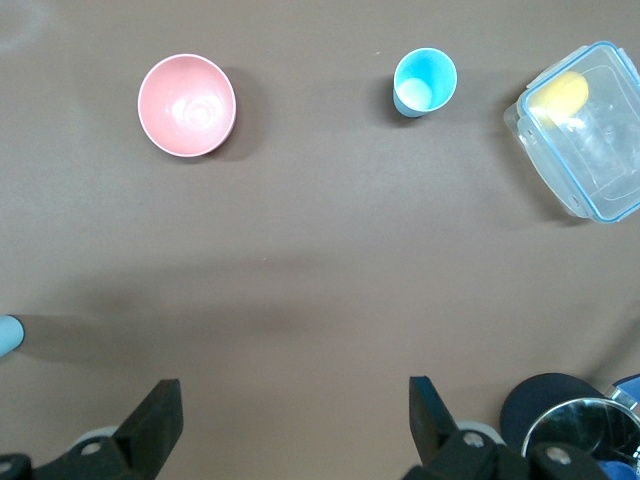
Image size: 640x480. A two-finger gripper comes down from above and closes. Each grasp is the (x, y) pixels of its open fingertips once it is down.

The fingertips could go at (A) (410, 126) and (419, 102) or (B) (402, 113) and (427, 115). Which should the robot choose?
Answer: A

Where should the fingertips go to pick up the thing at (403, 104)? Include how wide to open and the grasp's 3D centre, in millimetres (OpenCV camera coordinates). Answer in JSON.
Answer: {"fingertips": [[398, 124], [410, 92]], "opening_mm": 46, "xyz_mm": [113, -183, 530]}

